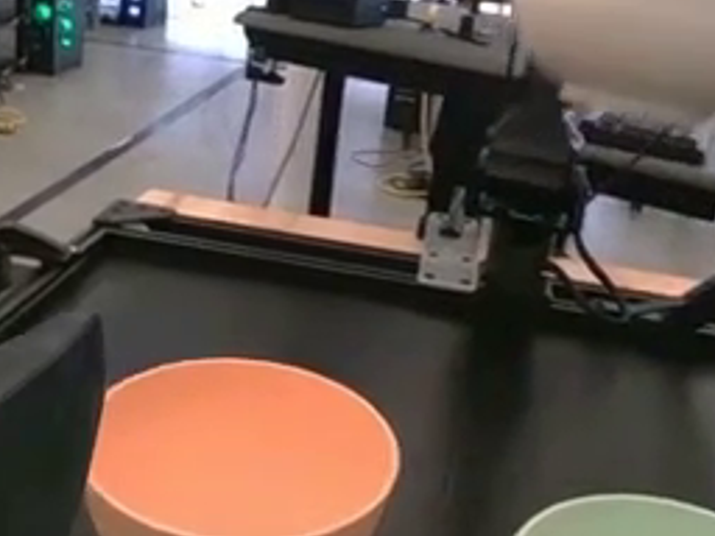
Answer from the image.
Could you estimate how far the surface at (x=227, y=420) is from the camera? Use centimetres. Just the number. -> 49.1
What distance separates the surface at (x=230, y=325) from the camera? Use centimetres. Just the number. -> 70.0
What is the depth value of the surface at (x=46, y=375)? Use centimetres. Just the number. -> 9.0
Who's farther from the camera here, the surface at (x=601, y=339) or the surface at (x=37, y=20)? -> surface at (x=37, y=20)
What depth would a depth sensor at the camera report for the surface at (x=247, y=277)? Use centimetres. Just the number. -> 77.8
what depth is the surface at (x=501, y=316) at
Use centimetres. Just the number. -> 76.8
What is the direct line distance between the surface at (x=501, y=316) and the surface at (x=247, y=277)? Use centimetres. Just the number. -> 21.8
